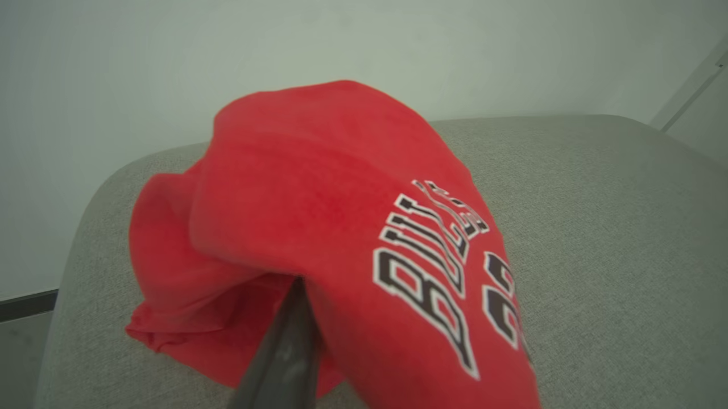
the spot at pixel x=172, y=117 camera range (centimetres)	33.4
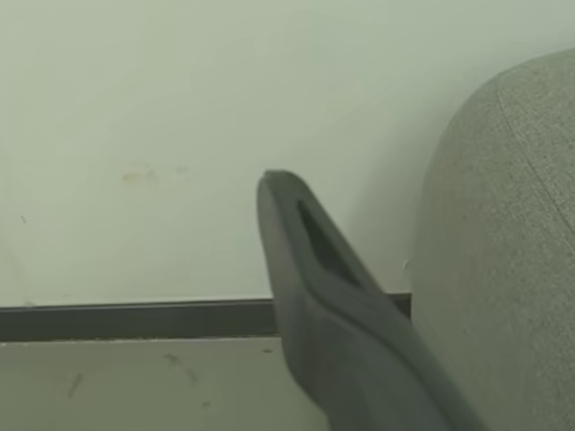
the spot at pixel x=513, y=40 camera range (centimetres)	56.9
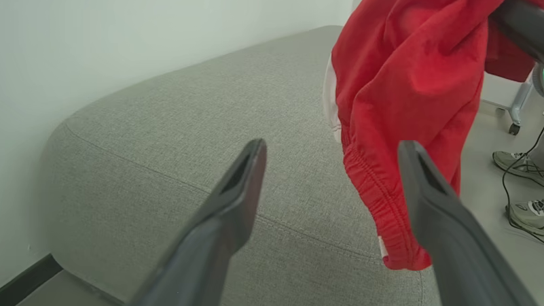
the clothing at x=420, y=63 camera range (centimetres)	17.9
